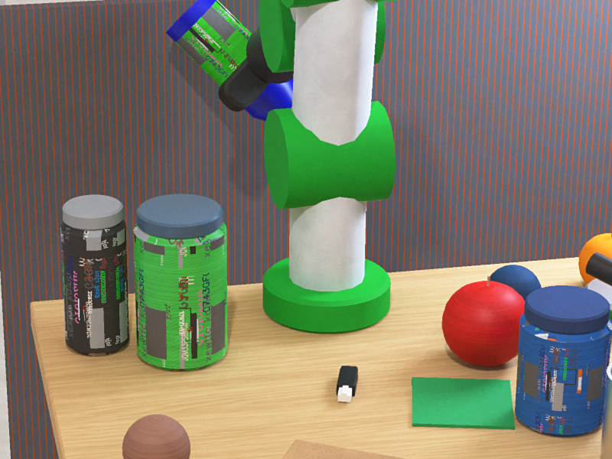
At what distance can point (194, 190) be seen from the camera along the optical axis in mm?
2294

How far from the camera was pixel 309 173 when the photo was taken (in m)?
1.818

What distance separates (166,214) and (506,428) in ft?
1.189

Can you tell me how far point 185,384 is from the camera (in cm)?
177.6

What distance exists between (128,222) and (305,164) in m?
0.523

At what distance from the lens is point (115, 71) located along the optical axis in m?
2.217

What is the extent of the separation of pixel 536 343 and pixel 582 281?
0.351 meters

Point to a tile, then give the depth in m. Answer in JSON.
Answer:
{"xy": [462, 403], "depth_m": 1.739}

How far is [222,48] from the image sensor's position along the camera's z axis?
212.5 cm

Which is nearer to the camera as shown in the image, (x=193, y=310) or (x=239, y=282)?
(x=193, y=310)

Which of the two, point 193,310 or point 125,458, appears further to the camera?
point 193,310

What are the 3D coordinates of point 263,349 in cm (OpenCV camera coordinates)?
(-4.0, 11.5, 184.3)

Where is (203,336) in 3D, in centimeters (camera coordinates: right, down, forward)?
(-9.4, 9.9, 178.6)

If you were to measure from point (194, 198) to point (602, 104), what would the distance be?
2.443ft

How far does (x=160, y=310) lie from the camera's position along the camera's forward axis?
1773 millimetres

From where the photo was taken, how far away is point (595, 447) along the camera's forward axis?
5.490 ft

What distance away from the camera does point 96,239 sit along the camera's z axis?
1.775 metres
